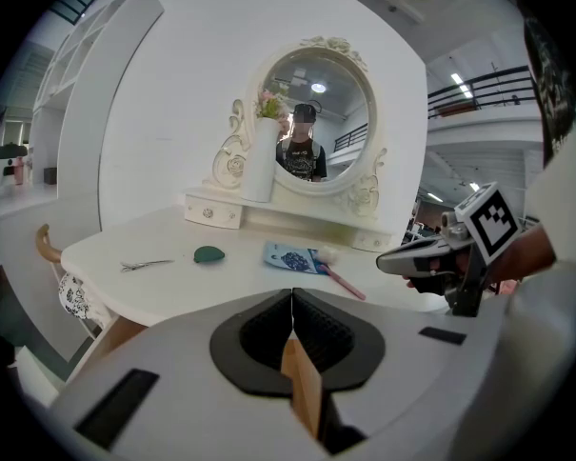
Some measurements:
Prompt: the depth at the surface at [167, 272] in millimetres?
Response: Somewhere near 177 mm.

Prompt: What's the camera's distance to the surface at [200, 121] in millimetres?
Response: Depth: 384 mm.

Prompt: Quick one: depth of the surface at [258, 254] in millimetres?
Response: 303 mm from the camera.

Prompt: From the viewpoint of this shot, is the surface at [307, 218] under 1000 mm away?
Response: yes

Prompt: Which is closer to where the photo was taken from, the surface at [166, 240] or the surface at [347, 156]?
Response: The surface at [166, 240] sits closer.

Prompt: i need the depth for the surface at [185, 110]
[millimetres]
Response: It's about 361 mm away.

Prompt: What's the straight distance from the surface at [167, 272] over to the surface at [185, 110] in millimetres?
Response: I get 575 mm.

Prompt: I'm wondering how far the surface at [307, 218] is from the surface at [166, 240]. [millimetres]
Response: Roughly 436 mm in a straight line.

